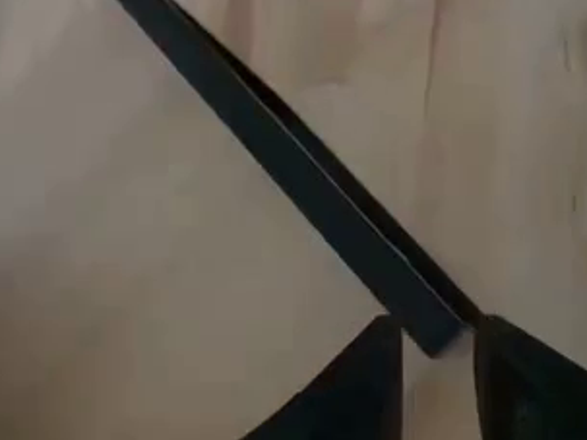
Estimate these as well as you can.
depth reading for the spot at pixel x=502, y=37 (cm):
35.7
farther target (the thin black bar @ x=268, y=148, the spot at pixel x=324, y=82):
spot at pixel x=324, y=82
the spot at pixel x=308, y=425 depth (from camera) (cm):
6.7
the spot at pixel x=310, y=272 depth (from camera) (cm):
20.5
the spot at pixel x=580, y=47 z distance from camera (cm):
34.0
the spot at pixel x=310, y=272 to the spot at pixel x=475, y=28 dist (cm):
23.0
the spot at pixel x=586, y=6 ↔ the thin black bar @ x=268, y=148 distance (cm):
25.3
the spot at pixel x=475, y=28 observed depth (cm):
36.4
